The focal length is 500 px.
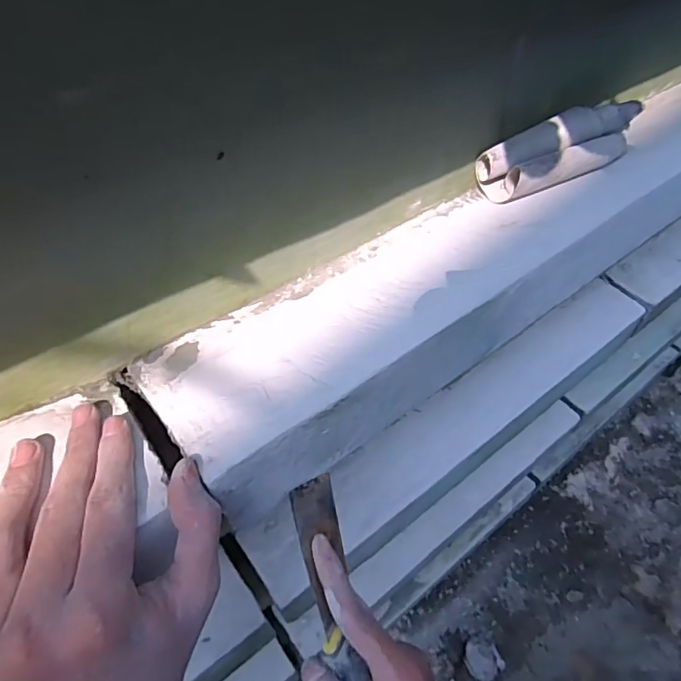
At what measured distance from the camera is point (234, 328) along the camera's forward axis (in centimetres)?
29.6

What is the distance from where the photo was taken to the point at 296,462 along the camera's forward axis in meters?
0.280

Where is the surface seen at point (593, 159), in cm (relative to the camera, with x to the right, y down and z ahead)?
(19.4, -13.8, 36.9)

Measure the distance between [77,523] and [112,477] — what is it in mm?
21

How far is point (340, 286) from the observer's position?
12.40 inches

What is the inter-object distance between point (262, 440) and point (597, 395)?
0.861 metres

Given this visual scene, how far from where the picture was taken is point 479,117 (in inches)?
12.96

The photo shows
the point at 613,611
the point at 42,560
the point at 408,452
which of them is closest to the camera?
the point at 42,560

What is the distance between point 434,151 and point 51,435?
0.276 metres

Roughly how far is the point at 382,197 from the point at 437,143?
5.1 centimetres

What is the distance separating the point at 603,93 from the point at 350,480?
0.433 meters

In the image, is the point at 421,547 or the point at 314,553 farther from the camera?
the point at 421,547

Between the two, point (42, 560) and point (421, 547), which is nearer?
point (42, 560)

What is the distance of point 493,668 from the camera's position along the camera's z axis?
4.255 ft

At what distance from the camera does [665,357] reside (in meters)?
1.335

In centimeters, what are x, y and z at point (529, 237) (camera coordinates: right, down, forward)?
(13.3, -7.2, 34.0)

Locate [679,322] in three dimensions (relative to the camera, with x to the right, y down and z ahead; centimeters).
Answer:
(74.3, -3.9, 103.5)

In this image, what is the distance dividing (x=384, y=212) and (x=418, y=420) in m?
0.306

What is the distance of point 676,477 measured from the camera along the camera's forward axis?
168.4cm

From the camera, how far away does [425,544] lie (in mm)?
789

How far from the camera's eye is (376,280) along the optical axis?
12.47 inches

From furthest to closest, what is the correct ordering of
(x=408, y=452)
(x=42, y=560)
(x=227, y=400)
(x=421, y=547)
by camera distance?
(x=421, y=547), (x=408, y=452), (x=227, y=400), (x=42, y=560)

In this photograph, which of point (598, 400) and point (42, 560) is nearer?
point (42, 560)
